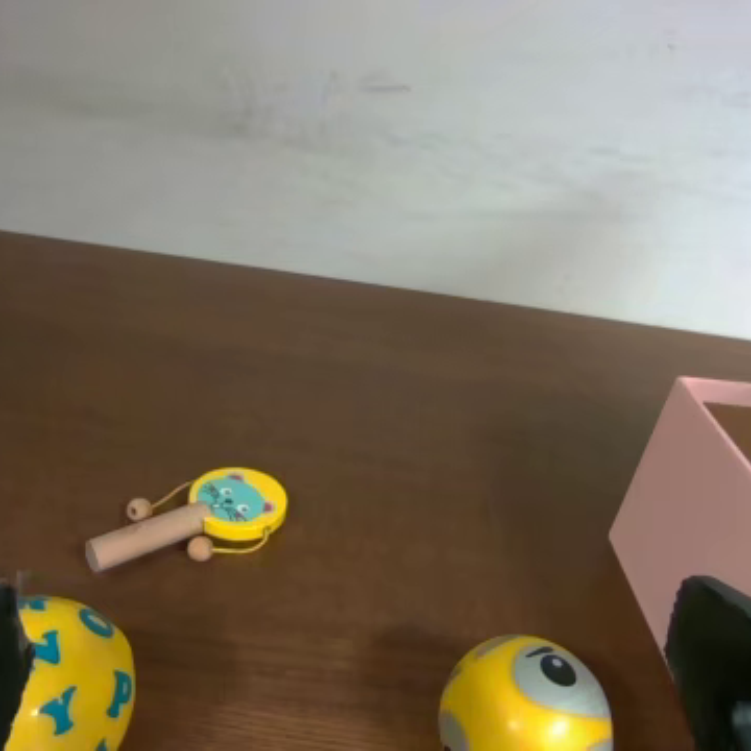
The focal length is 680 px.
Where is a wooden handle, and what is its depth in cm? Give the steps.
Position in the image: (117, 545)
Edges: (89, 557), (206, 514)
Span in pixels = √((206 - 89)² + (557 - 514)²) = 125 px
True span ≈ 5.6 cm
Distance from the camera = focal length × true span / span in pixels = 680 × 5.6 / 125 = 30.5 cm
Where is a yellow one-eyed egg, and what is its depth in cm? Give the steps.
Position in the image: (522, 699)
Edges: (443, 693), (603, 693)
Span in pixels = 603 - 443 = 160 px
True span ≈ 5.3 cm
Distance from the camera = focal length × true span / span in pixels = 680 × 5.3 / 160 = 22.5 cm
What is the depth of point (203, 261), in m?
0.622
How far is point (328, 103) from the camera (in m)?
0.550
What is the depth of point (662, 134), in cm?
54.0
